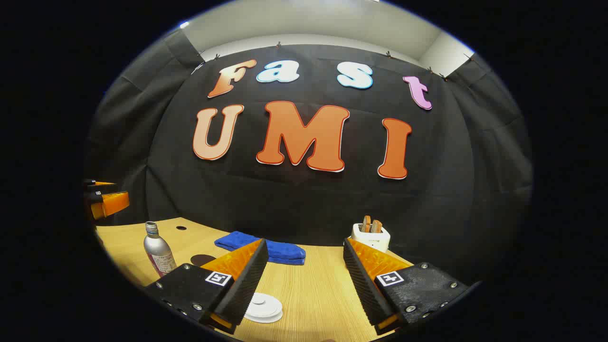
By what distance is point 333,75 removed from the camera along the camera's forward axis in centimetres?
58.9

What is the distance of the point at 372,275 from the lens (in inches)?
2.86

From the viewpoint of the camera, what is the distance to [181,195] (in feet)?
1.86

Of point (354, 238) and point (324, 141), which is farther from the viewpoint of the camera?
point (324, 141)

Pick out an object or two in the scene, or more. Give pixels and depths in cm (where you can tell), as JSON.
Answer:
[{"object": "white teacup lid", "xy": [262, 307]}, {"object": "folded blue towel", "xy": [286, 252], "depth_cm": 47.9}, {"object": "pale wooden table", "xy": [323, 289]}, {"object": "white toaster", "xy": [371, 237], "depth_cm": 38.5}]

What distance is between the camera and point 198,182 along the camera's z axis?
57.8 centimetres

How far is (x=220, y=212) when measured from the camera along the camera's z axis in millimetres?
590

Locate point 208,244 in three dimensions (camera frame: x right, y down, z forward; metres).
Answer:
(-0.376, 0.309, 0.438)

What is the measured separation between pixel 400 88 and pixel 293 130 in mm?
637

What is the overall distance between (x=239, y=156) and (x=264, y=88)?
1.274ft

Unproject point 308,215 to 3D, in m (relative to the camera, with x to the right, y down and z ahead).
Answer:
(0.013, 0.191, 0.597)

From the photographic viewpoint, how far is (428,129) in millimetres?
535

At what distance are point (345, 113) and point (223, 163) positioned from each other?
564 millimetres

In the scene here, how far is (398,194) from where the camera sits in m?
0.56

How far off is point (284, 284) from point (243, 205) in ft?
1.31

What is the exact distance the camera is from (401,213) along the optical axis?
565 millimetres

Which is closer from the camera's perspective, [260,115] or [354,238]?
[354,238]
